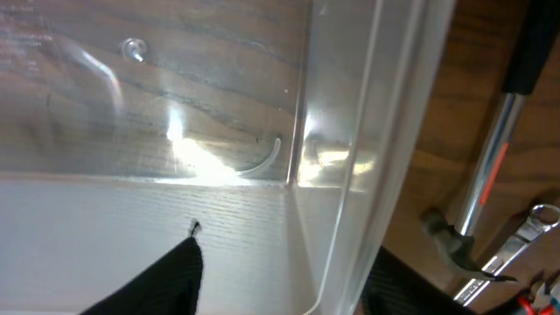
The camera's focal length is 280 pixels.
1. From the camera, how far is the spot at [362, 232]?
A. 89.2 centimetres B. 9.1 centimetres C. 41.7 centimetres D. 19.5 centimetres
D. 19.5 centimetres
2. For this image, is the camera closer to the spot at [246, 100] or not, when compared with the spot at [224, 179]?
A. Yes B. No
A. Yes
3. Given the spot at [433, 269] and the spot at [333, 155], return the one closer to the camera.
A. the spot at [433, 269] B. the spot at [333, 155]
B. the spot at [333, 155]
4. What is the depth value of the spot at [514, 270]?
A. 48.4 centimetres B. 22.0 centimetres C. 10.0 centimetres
B. 22.0 centimetres
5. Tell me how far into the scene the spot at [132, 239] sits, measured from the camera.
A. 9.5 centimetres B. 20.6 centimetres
B. 20.6 centimetres
